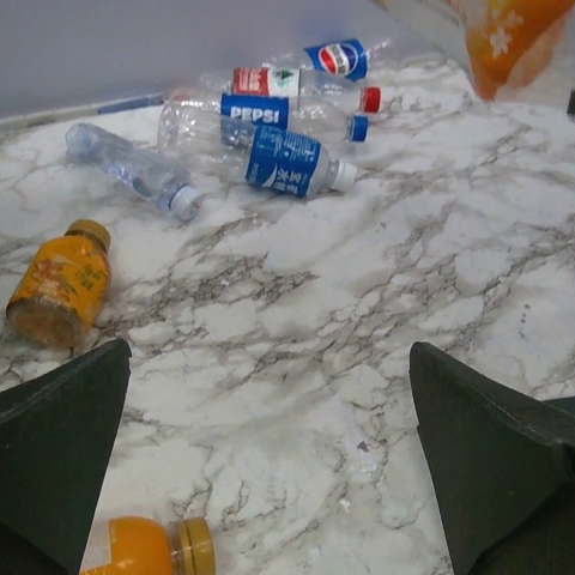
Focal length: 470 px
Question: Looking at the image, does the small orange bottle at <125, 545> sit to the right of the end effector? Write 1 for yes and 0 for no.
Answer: 0

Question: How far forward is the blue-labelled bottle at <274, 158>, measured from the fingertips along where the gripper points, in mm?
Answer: Roughly 334 millimeters.

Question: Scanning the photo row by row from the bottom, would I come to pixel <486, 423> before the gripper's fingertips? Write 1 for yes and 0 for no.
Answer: 1.

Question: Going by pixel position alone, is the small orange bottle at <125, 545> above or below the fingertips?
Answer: Below.

